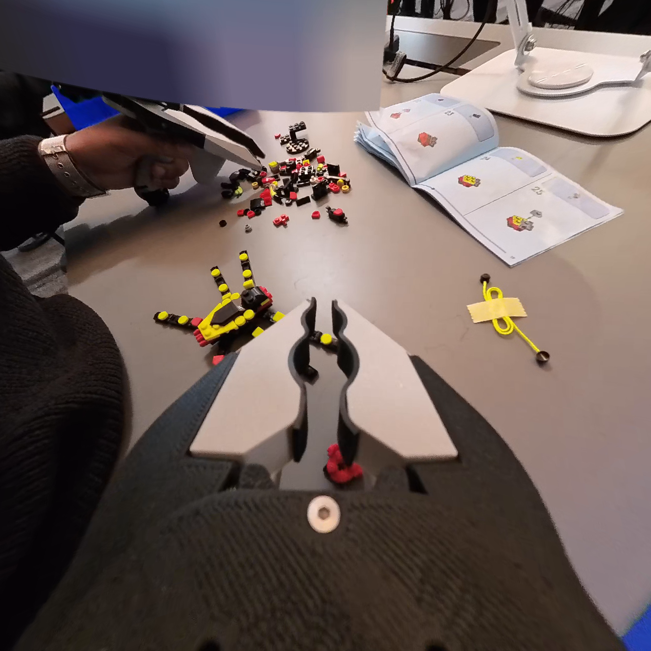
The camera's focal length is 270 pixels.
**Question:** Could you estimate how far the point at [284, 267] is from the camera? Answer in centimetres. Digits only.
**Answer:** 25.4

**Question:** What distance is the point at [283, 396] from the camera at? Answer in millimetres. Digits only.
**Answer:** 78

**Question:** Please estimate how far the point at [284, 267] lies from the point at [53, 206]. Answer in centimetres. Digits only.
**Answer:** 27.5

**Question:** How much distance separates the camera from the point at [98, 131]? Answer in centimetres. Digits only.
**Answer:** 27.7

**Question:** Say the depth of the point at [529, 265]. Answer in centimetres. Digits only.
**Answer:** 20.5

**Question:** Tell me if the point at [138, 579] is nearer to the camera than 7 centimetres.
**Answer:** Yes.

